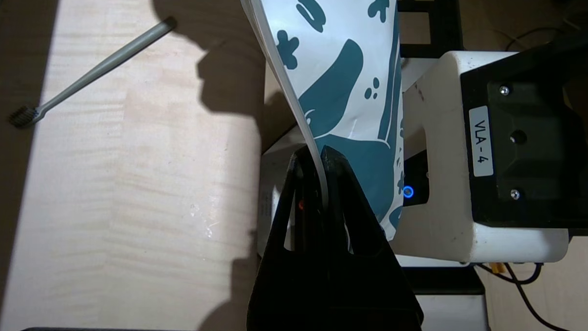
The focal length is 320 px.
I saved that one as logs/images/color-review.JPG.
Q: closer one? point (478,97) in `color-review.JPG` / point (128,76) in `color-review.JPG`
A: Point (478,97) in `color-review.JPG`.
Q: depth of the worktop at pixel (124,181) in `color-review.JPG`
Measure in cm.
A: 28.9 centimetres.
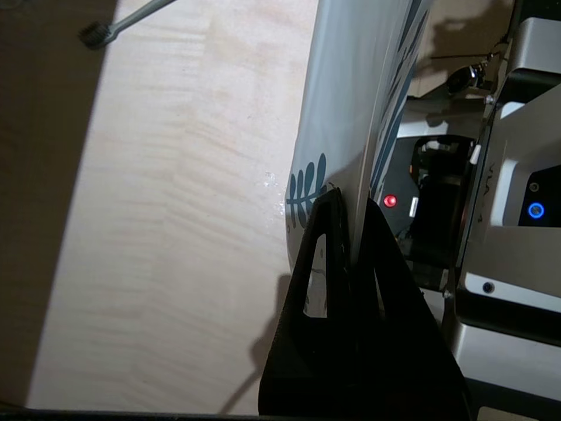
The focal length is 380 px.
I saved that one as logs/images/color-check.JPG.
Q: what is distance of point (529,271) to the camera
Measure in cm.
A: 23.7 centimetres.
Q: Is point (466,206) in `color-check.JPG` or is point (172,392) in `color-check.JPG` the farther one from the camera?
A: Point (466,206) in `color-check.JPG`.
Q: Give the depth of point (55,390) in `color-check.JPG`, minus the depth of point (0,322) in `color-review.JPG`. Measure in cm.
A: 5.5 centimetres.
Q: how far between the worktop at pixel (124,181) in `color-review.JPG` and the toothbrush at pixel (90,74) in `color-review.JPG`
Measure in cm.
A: 10.9 centimetres.
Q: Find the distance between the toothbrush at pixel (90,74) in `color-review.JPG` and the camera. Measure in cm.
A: 29.8 centimetres.
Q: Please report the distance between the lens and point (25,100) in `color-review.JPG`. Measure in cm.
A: 29.4 centimetres.
